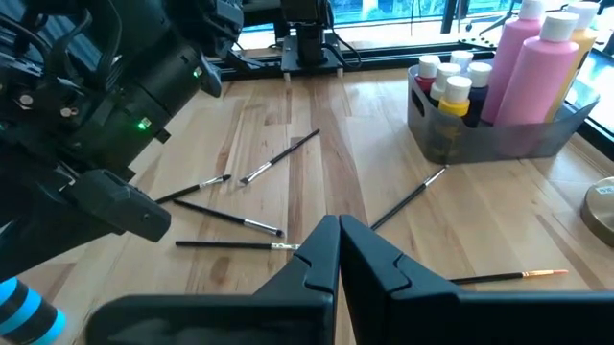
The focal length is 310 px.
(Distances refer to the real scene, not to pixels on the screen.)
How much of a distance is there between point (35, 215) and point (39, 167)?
0.029 metres

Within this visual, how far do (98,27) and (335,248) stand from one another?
212mm

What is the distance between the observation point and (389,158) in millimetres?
418

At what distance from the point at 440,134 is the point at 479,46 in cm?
39.5

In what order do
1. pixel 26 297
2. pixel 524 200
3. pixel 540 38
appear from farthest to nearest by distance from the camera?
pixel 524 200
pixel 540 38
pixel 26 297

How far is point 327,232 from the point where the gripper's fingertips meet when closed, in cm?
2.3

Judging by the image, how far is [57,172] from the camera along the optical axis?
19.4 cm

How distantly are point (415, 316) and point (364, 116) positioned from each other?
1.552ft

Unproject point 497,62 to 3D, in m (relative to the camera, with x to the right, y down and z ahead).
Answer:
(0.229, -0.137, 0.385)

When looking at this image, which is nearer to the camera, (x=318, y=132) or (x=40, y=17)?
(x=40, y=17)

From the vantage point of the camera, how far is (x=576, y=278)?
0.276 m

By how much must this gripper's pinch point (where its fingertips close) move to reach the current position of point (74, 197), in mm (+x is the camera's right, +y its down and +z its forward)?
(-156, -3, 78)

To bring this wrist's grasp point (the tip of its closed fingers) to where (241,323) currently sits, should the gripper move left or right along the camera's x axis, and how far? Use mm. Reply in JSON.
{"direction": "left", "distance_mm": 19}

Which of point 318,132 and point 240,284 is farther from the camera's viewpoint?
point 318,132

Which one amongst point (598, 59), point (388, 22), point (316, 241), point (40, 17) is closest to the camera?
point (316, 241)

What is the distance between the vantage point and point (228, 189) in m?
0.391

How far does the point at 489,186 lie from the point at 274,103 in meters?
0.360

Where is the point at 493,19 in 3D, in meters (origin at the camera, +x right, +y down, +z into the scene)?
(1.845, -1.568, 3.156)

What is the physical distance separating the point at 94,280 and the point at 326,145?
0.313 m

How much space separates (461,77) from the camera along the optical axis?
1.174 ft

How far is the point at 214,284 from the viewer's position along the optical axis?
0.962 ft

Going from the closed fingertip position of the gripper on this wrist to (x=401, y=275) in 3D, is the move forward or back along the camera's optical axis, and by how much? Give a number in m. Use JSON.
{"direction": "back", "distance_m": 0.045}

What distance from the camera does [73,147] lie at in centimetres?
19.9

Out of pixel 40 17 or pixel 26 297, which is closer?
pixel 40 17

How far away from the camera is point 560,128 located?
1.193 ft

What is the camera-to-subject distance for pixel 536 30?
358mm

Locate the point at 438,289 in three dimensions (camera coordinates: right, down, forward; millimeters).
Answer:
(24, 22, 59)
